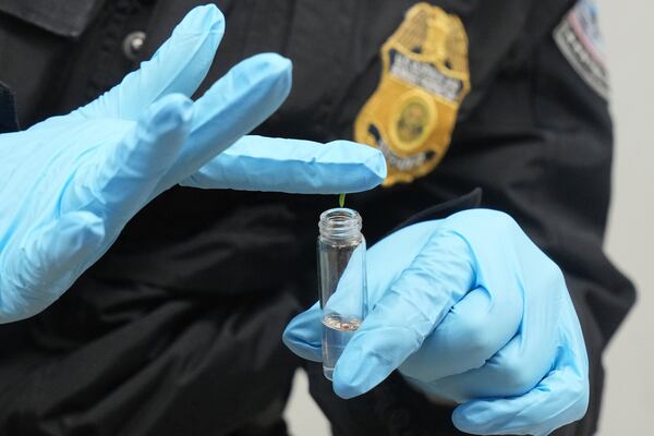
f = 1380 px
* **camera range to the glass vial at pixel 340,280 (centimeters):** 48
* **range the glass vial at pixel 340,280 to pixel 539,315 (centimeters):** 7
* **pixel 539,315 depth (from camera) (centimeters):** 48
